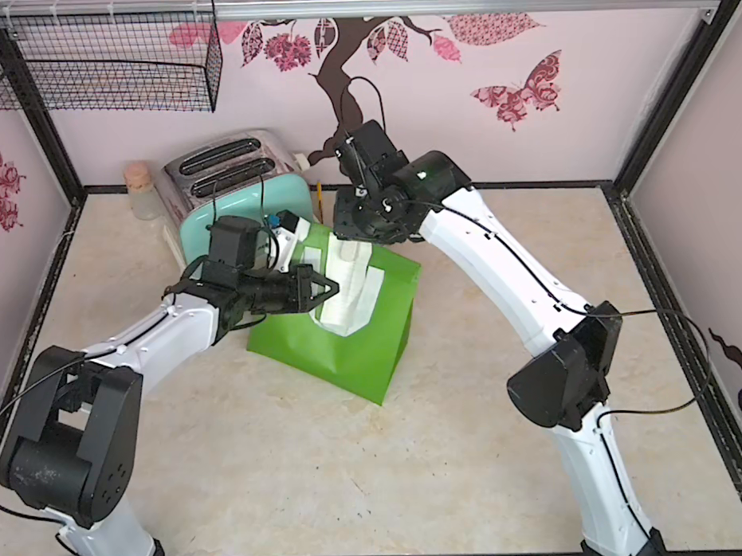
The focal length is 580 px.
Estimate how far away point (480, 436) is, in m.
0.893
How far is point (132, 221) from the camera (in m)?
1.176
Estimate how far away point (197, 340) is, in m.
0.636
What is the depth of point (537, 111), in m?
1.169
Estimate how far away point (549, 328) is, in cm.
54.8
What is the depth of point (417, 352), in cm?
99.7
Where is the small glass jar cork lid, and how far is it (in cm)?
(140, 175), 110.5 cm
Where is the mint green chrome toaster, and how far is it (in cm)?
(253, 173), 100.4 cm
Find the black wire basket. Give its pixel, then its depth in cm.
(8, 63), 97.8 cm
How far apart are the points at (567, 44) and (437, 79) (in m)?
0.239
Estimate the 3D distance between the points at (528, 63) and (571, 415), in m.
0.717
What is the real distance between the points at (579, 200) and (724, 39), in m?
0.373
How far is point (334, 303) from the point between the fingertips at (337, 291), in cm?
1.9
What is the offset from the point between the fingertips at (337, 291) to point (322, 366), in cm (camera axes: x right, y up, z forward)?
-2.3, -11.7, 1.7
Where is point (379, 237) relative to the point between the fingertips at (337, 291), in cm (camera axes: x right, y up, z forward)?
5.6, 8.2, -9.3
